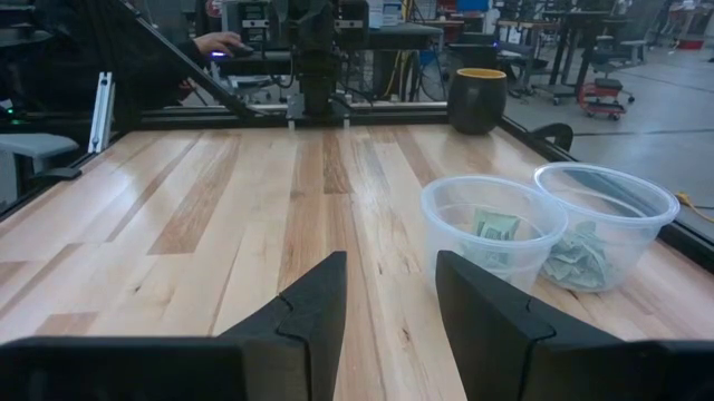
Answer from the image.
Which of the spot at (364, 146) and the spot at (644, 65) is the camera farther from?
As for the spot at (364, 146) and the spot at (644, 65), the farther away is the spot at (644, 65).
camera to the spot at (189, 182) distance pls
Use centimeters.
The depth of the spot at (189, 182) is 49.7 centimeters.
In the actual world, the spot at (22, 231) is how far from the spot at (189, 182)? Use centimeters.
A straight line from the spot at (22, 231) to the spot at (189, 182) would be 17.9 centimeters long.
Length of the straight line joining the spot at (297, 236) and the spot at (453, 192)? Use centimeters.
Taking depth into account, the spot at (297, 236) and the spot at (453, 192) are 16.9 centimeters apart.
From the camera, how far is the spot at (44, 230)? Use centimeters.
From the look of it, the spot at (44, 230) is 39.2 centimeters from the camera.
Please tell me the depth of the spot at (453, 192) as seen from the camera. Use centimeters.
Measured from the camera, the spot at (453, 192) is 32.1 centimeters away.
